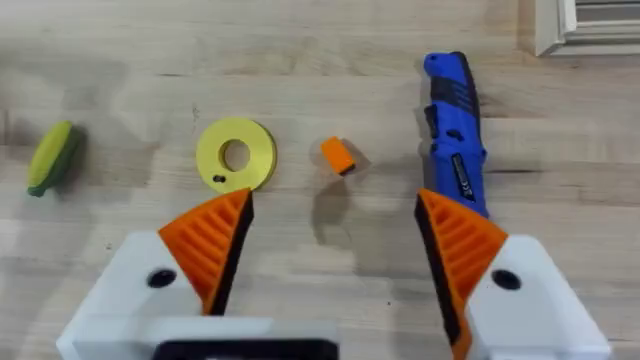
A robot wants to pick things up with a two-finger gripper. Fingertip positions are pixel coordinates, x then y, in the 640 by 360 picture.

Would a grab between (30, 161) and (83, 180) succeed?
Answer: Yes

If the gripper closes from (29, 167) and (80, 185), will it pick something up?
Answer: Yes

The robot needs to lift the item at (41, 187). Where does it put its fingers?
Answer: [[34, 149], [77, 189]]

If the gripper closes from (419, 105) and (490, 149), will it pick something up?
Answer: Yes

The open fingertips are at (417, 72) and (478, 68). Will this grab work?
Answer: No

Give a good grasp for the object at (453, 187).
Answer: [[417, 135], [485, 127]]

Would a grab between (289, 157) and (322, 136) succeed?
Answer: No

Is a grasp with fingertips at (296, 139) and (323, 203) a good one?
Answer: No

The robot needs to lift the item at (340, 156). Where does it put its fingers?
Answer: [[321, 166], [354, 145]]

